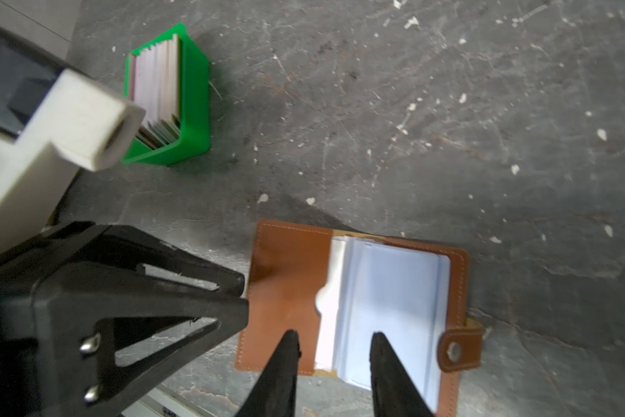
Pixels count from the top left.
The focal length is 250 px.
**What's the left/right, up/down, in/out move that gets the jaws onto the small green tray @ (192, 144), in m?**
Left 0.14 metres, up 0.02 metres and forward 0.19 metres.

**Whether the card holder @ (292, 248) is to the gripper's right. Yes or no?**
No.

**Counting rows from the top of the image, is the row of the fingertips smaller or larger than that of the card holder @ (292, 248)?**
Larger.

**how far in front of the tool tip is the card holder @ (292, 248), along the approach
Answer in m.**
Approx. 0.09 metres.

